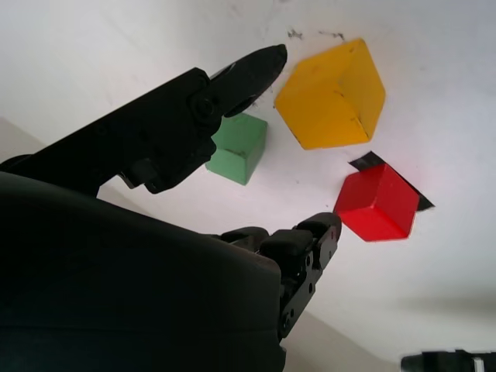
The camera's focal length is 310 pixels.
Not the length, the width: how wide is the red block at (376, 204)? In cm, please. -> About 7.6 centimetres
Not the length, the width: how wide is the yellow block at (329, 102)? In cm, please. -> About 6.8 centimetres
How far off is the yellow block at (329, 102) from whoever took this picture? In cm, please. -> About 18.0 centimetres
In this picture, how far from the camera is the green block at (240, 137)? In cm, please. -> About 27.9 centimetres
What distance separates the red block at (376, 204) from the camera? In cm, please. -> About 24.4 centimetres
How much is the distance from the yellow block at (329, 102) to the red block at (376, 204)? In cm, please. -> About 10.5 centimetres
